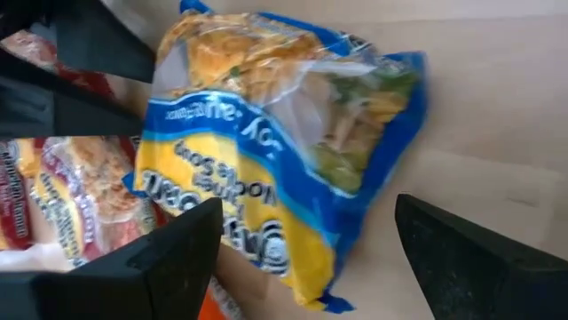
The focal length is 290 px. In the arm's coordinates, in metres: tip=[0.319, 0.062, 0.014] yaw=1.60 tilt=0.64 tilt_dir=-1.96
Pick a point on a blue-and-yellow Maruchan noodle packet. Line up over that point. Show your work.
Blue-and-yellow Maruchan noodle packet: pixel (276, 152)
Spot straight below the gripper: (311, 209)
Offset right in the image ≈ -0.011 m
Offset up in the image ≈ 0.021 m
Image right, in the arm's axes = (cos(yaw), sin(yaw)) = (cos(1.60), sin(1.60)) = (-0.029, 1.000)
Image up, in the arm's axes = (-sin(yaw), cos(yaw)) = (-1.000, -0.029)
Move = offset right · image right + offset up · image up = -0.011 · (-0.029, 1.000) + 0.021 · (-1.000, -0.029) = (-0.021, -0.012) m
Target = tip + move = (0.319, 0.062) + (-0.021, -0.012) = (0.298, 0.050) m
Length of the move = √((-0.021)² + (-0.012)²) = 0.024 m
Lined up to begin with (within 0.02 m)? 0.024 ≥ 0.02, so no
